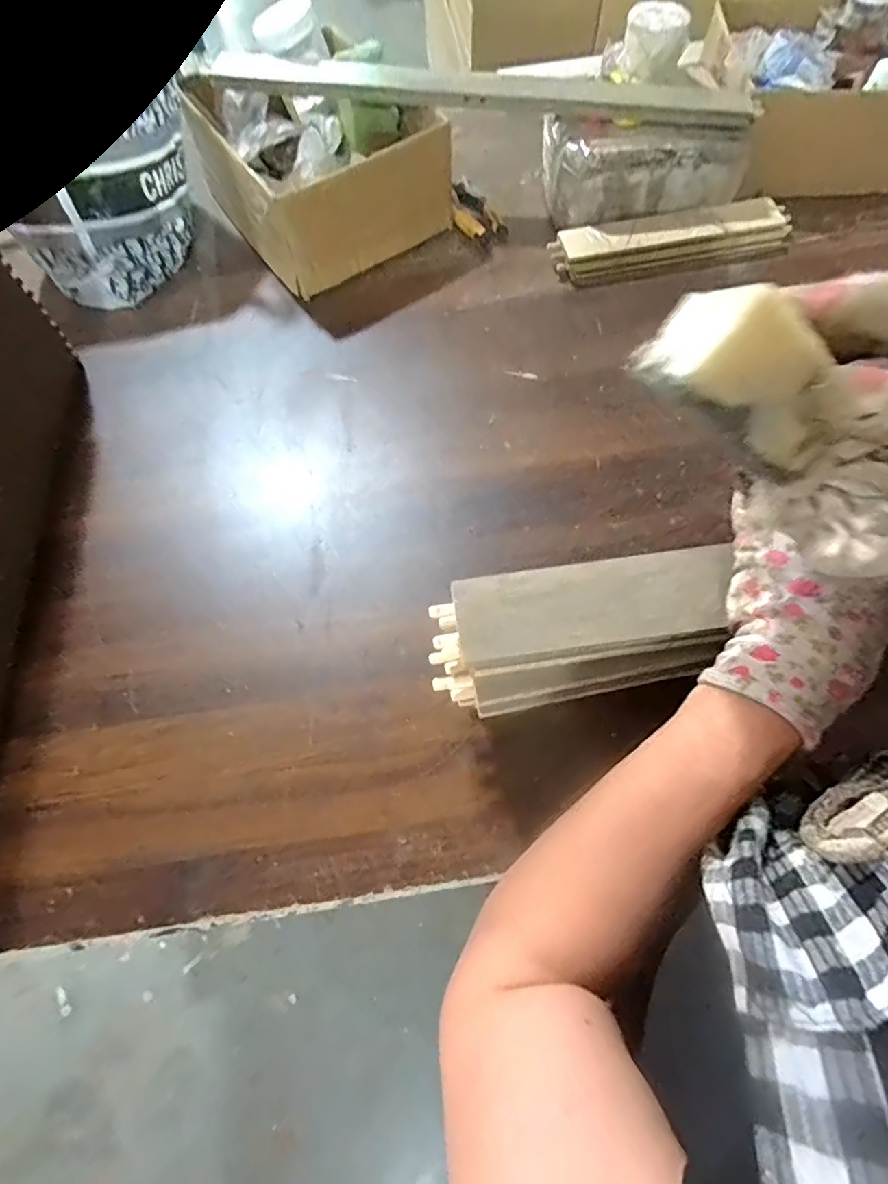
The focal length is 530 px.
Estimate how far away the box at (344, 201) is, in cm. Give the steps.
Endpoints: (186, 130), (451, 130)
Real size ≈ 35.0 cm
Apparent size = 451 − 186 = 265 px
Depth = focal length × real size ÷ apparent size = 530 × 35.0 ÷ 265 = 70.0 cm
